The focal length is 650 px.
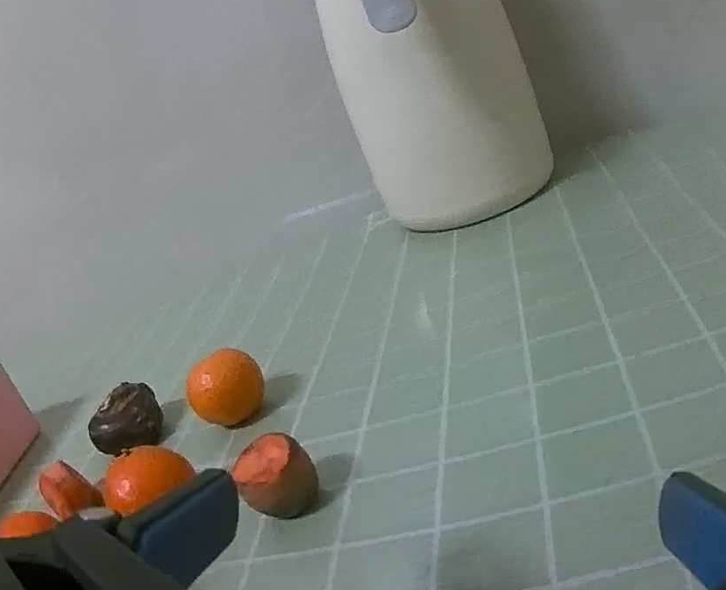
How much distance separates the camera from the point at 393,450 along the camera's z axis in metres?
0.248

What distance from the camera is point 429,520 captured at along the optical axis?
0.206m

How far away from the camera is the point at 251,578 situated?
21.4cm

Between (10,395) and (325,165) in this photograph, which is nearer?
(10,395)

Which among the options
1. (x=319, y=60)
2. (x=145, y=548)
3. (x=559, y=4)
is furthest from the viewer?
(x=319, y=60)

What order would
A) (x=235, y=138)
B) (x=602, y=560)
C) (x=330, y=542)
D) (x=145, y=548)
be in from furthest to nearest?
(x=235, y=138) → (x=330, y=542) → (x=602, y=560) → (x=145, y=548)

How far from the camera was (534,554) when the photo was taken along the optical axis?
0.174 meters

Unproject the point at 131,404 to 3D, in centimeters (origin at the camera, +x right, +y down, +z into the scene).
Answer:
(-12.5, 5.7, 33.2)

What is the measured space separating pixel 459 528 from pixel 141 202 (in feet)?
1.695

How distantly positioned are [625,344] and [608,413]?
0.043 m

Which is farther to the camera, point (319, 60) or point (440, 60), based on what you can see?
point (319, 60)

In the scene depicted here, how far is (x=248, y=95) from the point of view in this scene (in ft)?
1.813

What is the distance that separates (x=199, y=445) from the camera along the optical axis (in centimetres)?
31.4

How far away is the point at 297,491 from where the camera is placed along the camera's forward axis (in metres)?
0.227

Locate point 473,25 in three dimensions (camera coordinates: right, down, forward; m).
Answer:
(0.065, -0.168, 0.379)

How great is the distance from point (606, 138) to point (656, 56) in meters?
0.084

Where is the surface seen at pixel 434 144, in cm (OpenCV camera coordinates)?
(4.4, -9.6, 40.5)

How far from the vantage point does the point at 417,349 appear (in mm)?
311

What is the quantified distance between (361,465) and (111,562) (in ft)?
0.579

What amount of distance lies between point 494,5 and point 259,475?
1.077 ft

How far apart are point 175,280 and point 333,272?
226 millimetres

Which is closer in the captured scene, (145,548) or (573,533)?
(145,548)

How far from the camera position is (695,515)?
0.102m
